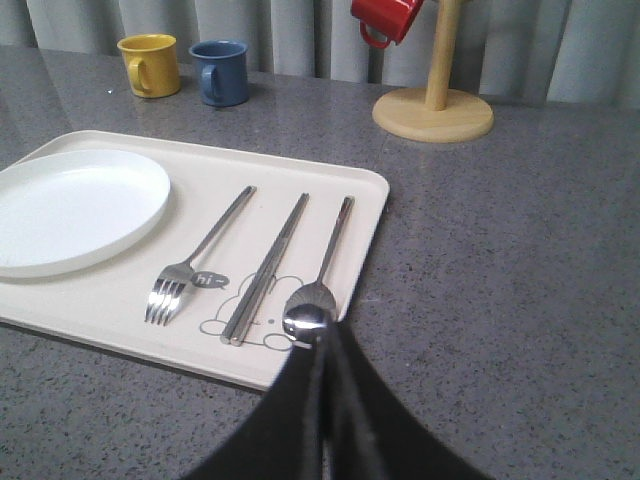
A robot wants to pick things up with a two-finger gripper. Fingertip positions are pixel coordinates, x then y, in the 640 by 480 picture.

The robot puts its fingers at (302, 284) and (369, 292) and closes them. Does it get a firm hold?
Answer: Yes

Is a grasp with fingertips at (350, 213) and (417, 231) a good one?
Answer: No

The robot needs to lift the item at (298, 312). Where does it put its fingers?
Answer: [[343, 265], [378, 278]]

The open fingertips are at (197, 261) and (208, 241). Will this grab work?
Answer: No

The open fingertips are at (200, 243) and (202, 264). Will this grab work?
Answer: No

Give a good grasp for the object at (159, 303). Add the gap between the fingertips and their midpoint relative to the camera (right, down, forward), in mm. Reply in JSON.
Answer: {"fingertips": [[186, 250], [217, 256]], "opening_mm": 28, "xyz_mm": [-94, 20, 400]}

